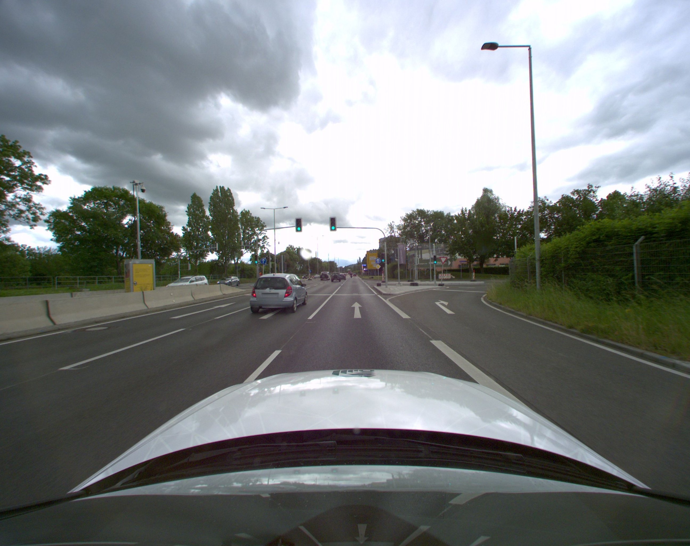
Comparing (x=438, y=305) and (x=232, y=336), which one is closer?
(x=232, y=336)

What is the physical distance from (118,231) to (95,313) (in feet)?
114

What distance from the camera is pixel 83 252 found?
31486mm

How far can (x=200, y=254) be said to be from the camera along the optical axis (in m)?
45.3

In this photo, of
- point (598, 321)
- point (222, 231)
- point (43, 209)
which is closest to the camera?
point (598, 321)

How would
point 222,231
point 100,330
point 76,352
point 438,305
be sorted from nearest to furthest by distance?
point 76,352, point 100,330, point 438,305, point 222,231

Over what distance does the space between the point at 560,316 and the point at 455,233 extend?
142 feet

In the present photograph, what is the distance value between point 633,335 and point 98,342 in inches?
444

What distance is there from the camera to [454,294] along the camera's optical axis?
18.0 metres

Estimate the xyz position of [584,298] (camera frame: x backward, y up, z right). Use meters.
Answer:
(-8.50, -0.87, 7.73)

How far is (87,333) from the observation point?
6876mm

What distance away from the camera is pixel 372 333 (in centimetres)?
654

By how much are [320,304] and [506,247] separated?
47.9 m

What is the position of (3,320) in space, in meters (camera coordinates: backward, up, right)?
(-6.53, -1.21, -8.75)

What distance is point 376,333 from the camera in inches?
259

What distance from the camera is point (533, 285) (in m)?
10.0

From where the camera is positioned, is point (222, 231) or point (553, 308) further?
point (222, 231)

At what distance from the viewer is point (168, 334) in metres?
6.76

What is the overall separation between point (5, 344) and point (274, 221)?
34176 mm

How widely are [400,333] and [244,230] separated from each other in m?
69.3

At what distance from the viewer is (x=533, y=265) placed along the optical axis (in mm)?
12489

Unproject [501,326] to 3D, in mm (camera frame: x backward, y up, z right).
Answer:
(-7282, -1522, 4272)

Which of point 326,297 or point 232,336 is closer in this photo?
point 232,336
